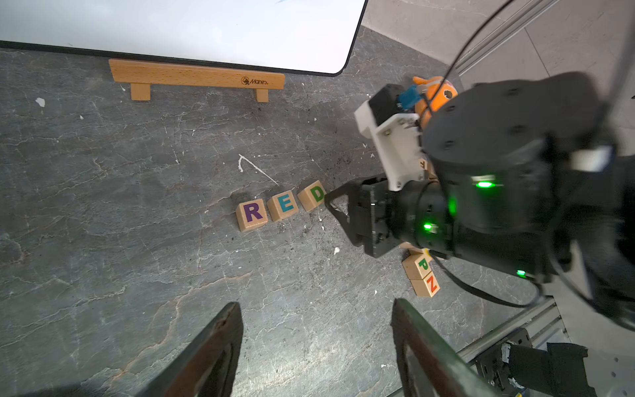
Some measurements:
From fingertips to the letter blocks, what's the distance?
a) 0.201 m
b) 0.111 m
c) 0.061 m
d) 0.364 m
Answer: a
